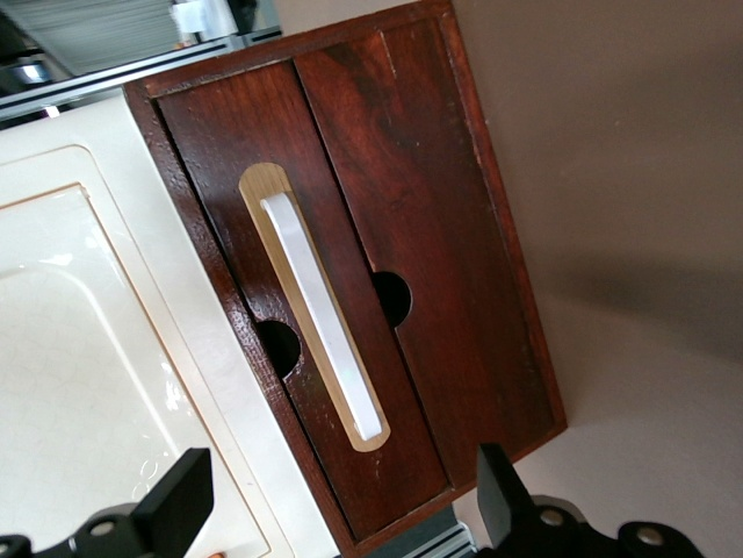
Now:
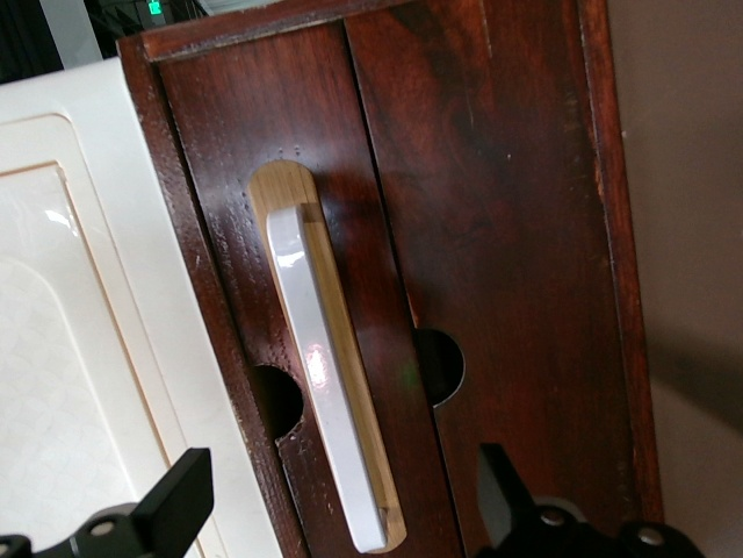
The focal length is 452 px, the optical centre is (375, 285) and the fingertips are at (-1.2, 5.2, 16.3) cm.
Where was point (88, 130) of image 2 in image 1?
[104, 155]
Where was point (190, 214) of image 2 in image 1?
[196, 211]
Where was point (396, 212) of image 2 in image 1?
[348, 190]
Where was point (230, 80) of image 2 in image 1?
[214, 107]
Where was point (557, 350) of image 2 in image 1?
[470, 273]
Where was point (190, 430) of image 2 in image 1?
[214, 383]
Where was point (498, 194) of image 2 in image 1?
[415, 170]
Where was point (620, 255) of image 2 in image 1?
[498, 202]
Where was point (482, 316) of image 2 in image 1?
[417, 257]
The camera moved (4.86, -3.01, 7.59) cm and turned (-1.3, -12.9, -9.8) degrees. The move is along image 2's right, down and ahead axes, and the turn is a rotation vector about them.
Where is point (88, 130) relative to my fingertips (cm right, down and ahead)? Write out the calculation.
In image 1: (104, 155)
Lens distortion: small
Without the rotation = (104, 155) rotated by (1.3, 12.9, 9.8) degrees = (250, 124)
Disparity in x = 250 − 88 = 162 px
Pixels from centre = 250 − 375 = -125 px
Depth = (focal length × move right − pixels from centre × move ahead) / disparity = (452 × 4.86 − (-125) × 7.59) / 162 = (2196.72 − (-948.75)) / 162 = 3145.47 / 162 = 19.4 cm
Right of the camera = (x − centre x) × depth / focal length = (88 − 375) × 19.4 / 452 = -12.3 cm
Down from the camera = (y − centre y) × depth / focal length = (130 − 285) × 19.4 / 452 = -6.7 cm
From the fingertips = (right, down, depth) − fingertips = (-12.3, -6.7, 19.4) − (-1.2, 5.2, 16.3) = (-11.1, -11.9, 3.1) cm
Would closing now pinch that exact spot? no
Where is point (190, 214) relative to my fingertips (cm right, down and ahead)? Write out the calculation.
In image 1: (196, 211)
Lens distortion: small
Without the rotation = (196, 211) rotated by (1.3, 12.9, 9.8) degrees = (320, 185)
Disparity in x = 320 − 190 = 130 px
Pixels from centre = 320 − 375 = -55 px
Depth = (focal length × move right − pixels from centre × move ahead) / disparity = (452 × 4.86 − (-55) × 7.59) / 130 = (2196.72 − (-417.45)) / 130 = 2614.17 / 130 = 20.1 cm
Right of the camera = (x − centre x) × depth / focal length = (190 − 375) × 20.1 / 452 = -8.2 cm
Down from the camera = (y − centre y) × depth / focal length = (214 − 285) × 20.1 / 452 = -3.2 cm
From the fingertips = (right, down, depth) − fingertips = (-8.2, -3.2, 20.1) − (-1.2, 5.2, 16.3) = (-7.0, -8.4, 3.8) cm
Would closing now pinch that exact spot? no
